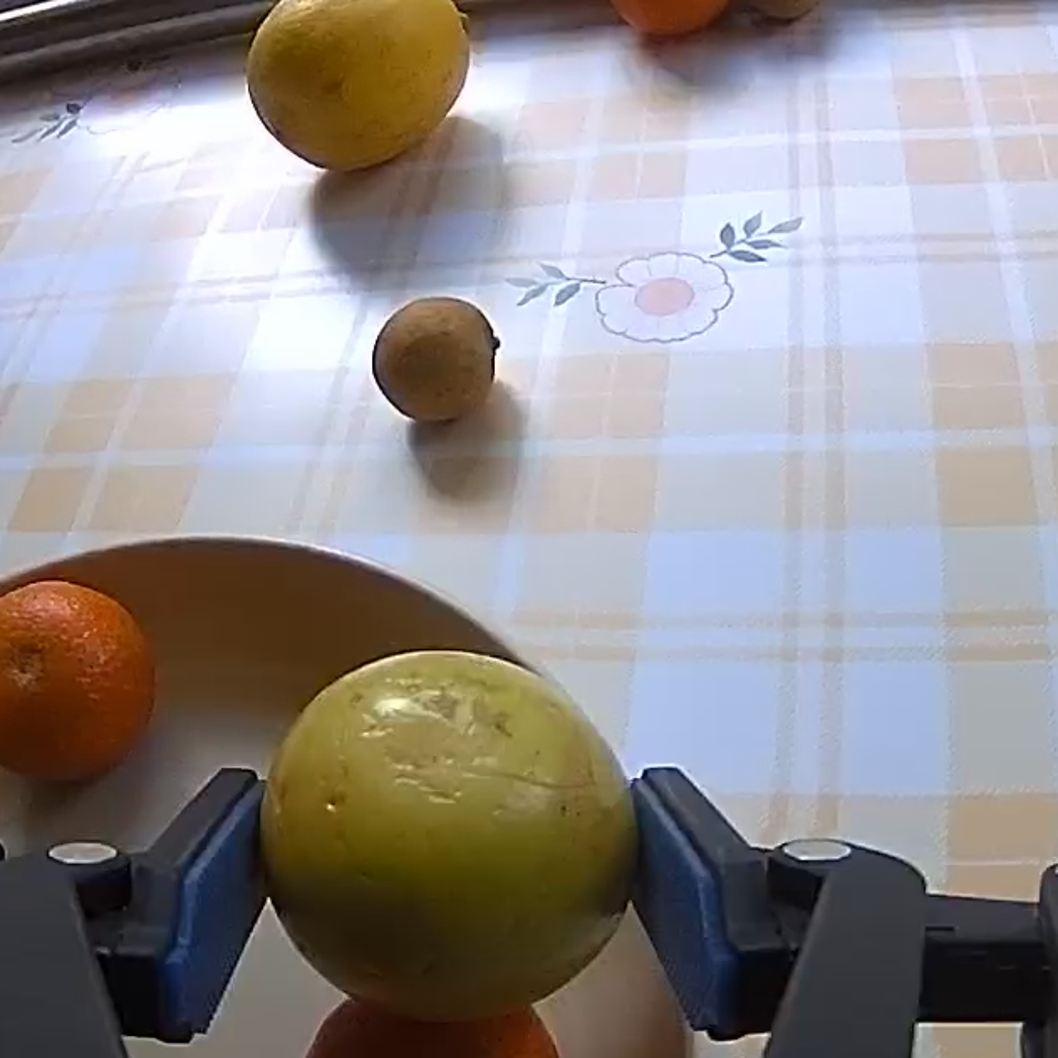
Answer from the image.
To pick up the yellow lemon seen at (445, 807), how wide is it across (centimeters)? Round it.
4
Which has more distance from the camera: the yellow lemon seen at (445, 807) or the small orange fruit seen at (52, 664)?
small orange fruit
